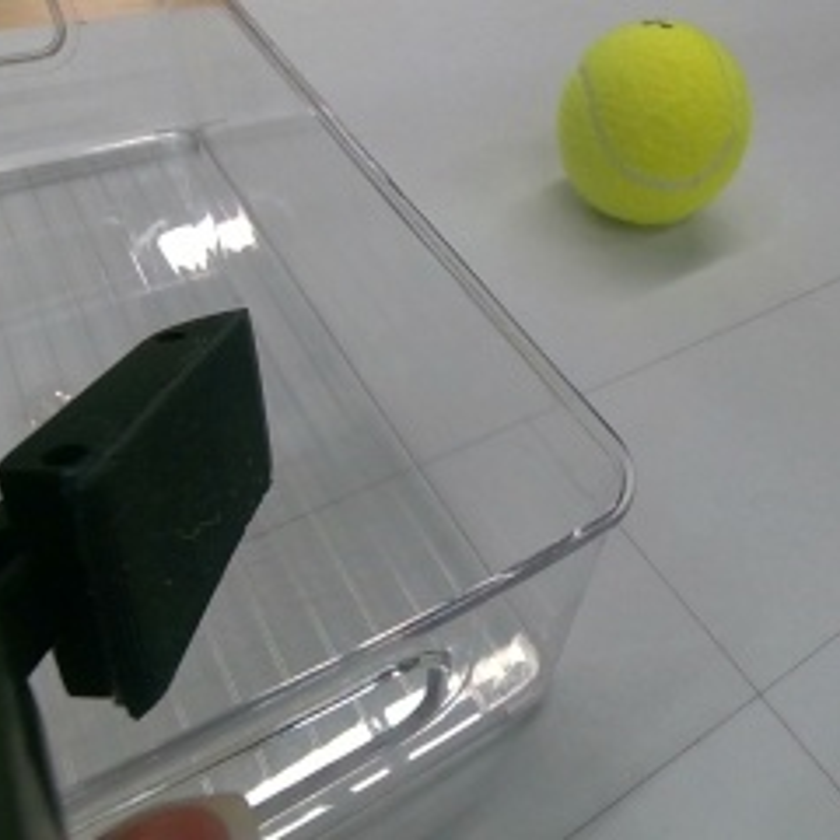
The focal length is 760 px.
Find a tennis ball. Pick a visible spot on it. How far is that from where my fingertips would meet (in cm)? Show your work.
Where the fingertips would meet: at (555, 387), depth ≈ 10.8 cm
Tennis ball: at (652, 110), depth ≈ 23.5 cm
Ahead = object depth - fingertip depth = 23.5 - 10.8 = 12.7 cm
Right of the fingertips ≈ 3.6 cm
Down from the fingertips ≈ -9.2 cm
Distance = √(ahead² + right² + down²) = √(12.7² + 3.6² + (-9.2)²) = 16.1 cm
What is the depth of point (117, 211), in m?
0.256
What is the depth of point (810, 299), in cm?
26.4
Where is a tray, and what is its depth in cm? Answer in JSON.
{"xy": [75, 176], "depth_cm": 26.6}
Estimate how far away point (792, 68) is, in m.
0.384
